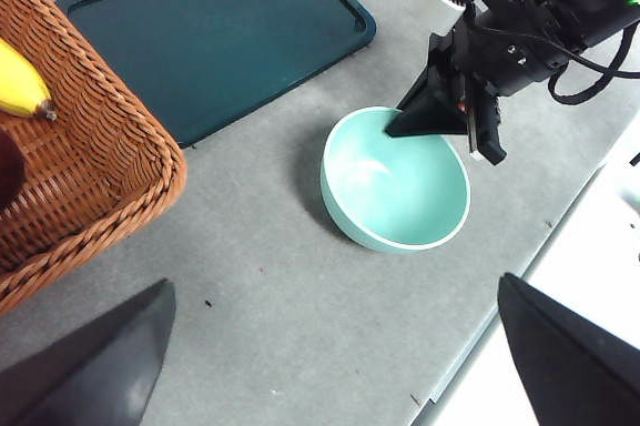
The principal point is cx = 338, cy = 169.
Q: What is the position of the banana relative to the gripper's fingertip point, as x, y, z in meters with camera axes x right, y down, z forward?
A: (-0.207, -0.084, 0.193)
